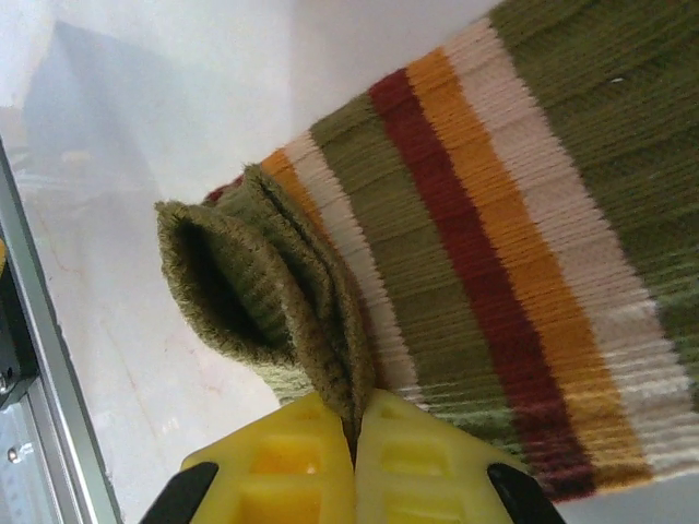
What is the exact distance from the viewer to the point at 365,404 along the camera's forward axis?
8.4cm

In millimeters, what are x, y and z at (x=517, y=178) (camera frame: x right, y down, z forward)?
(35, -17, 89)

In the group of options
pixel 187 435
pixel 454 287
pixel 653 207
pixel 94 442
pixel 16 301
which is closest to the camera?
pixel 653 207

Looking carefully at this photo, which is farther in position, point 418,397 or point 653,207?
point 418,397

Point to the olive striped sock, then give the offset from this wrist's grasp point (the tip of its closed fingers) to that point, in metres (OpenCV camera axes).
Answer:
(524, 218), offset (0.036, -0.043, -0.005)

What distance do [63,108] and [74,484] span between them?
8.24 inches

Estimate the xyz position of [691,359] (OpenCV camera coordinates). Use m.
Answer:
(0.061, 0.017, 0.075)

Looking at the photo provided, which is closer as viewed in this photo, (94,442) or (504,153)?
(504,153)

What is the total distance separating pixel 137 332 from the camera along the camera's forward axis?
19.1 centimetres

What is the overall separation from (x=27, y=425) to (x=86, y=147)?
0.662 feet

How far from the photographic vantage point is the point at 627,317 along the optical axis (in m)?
0.08

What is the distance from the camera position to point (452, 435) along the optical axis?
0.07m

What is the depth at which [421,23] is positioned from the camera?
0.331 feet

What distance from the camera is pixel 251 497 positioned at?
59mm

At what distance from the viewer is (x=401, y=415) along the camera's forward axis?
0.08m

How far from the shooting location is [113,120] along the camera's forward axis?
18.9 cm

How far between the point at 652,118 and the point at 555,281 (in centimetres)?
3.4

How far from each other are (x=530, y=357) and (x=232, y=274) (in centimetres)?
6.8
